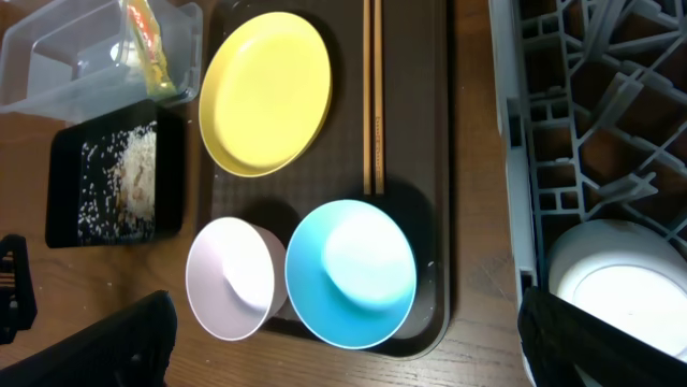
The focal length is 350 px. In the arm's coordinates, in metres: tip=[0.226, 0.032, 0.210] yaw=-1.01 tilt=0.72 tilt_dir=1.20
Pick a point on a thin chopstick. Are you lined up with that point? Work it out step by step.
Thin chopstick: at (380, 157)
Where the gripper would land, going straight down: (463, 264)
Offset right in the picture ≈ -0.068 m
Offset up in the picture ≈ 0.096 m
Picture right, in the arm's axes = (cos(yaw), sin(yaw)) = (cos(-1.01), sin(-1.01)) = (0.532, -0.847)
Picture up, in the arm's axes = (-sin(yaw), cos(yaw)) = (0.847, 0.532)
Move = offset right × picture right + offset up × picture up = -0.068 × (0.532, -0.847) + 0.096 × (0.847, 0.532) = (0.045, 0.109) m
New position = tip + move = (0.226, 0.032) + (0.045, 0.109) = (0.271, 0.141) m
Length of the move = √(0.045² + 0.109²) = 0.118 m
Lined up (within 0.02 m)? 0.118 ≥ 0.02, so no
